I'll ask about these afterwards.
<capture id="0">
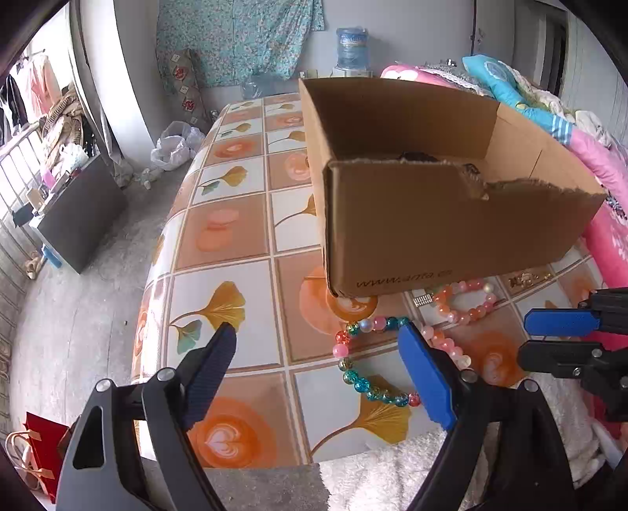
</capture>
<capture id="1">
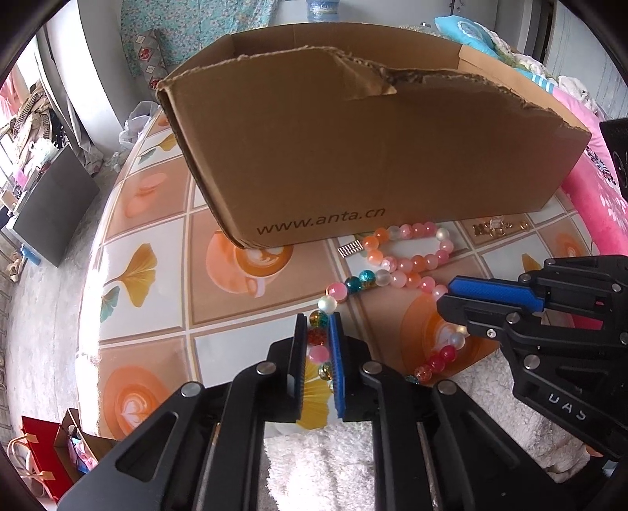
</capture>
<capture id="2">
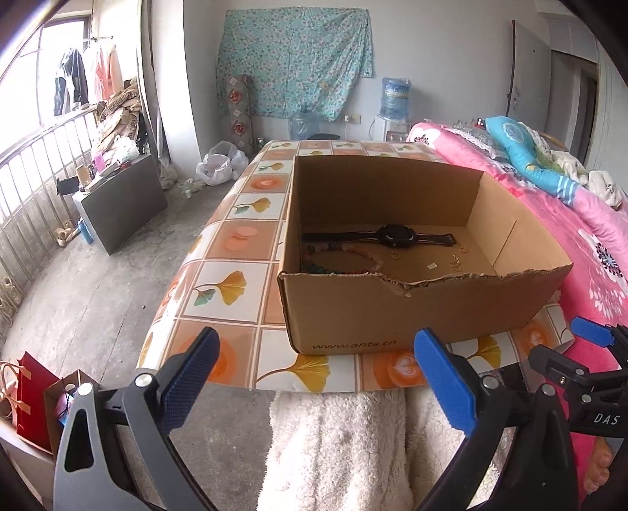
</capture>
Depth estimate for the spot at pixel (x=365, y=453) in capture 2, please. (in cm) The camera sees the spot at pixel (x=365, y=453) in capture 2 at a depth of 15.4 centimetres.
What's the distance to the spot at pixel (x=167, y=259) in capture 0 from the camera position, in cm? In camera coordinates, the spot at pixel (x=167, y=259) in capture 0 has a depth of 21.1 centimetres.
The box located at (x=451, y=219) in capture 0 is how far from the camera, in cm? The distance between the lens and the box located at (x=451, y=219) in capture 0 is 11.4 centimetres.
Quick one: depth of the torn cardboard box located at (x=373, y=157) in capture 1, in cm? The torn cardboard box located at (x=373, y=157) in capture 1 has a depth from the camera of 10.0 centimetres.
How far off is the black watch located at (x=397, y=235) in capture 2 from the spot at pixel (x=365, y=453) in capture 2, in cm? Taking depth into account, the spot at pixel (x=365, y=453) in capture 2 and the black watch located at (x=397, y=235) in capture 2 are 26.8 centimetres apart.
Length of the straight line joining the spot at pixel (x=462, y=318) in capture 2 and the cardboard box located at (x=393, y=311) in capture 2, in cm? The distance of the spot at pixel (x=462, y=318) in capture 2 from the cardboard box located at (x=393, y=311) in capture 2 is about 7.6 centimetres.
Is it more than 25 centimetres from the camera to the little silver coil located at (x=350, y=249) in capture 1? No
